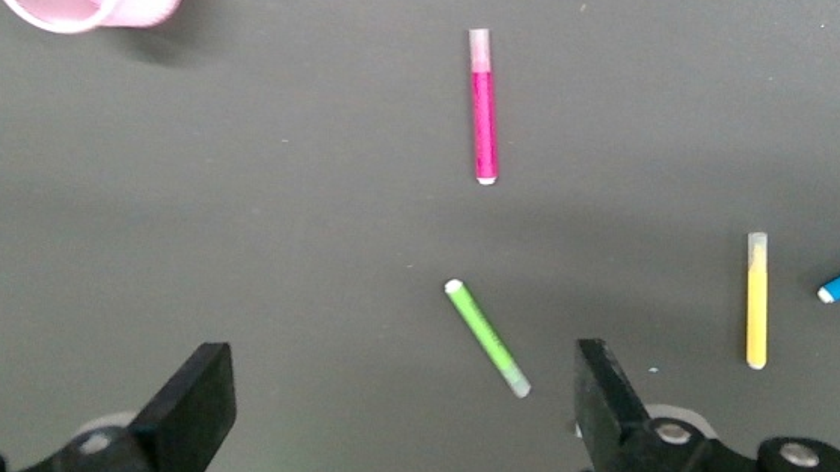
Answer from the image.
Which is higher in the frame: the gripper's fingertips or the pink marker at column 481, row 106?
the pink marker at column 481, row 106
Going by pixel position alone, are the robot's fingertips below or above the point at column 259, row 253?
below
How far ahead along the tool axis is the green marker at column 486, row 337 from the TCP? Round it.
36 centimetres
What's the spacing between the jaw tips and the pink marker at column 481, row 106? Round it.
35 centimetres
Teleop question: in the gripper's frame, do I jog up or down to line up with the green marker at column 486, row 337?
down
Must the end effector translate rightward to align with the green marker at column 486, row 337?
yes
